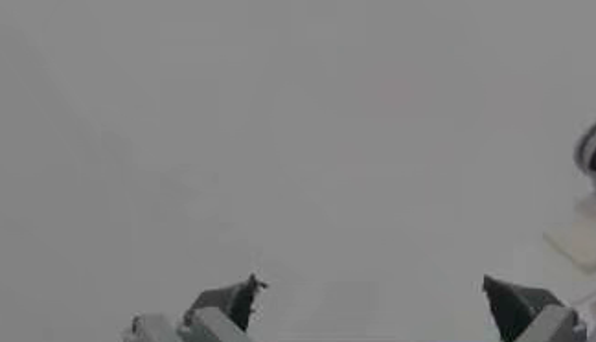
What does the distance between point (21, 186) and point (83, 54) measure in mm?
151

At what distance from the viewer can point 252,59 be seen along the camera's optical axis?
61.8 centimetres

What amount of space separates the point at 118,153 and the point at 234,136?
12.0cm

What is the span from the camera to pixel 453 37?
0.613 meters

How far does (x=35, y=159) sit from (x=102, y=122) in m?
0.079

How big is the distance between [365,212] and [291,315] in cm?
13.4

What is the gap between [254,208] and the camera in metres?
0.636

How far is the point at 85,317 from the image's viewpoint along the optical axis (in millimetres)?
655

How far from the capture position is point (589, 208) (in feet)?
1.150

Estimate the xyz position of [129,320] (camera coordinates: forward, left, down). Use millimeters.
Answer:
(652, 175, 156)

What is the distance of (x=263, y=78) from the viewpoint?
2.035ft

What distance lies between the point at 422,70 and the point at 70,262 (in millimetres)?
415

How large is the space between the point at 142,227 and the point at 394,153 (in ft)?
0.894

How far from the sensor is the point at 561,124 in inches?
24.49

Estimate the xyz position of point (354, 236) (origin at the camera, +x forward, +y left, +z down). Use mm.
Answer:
(638, -60, 68)

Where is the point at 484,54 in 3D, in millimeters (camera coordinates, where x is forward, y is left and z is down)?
(615, -195, -122)

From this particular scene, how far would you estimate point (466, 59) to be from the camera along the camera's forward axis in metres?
0.615

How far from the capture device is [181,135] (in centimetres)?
63.0
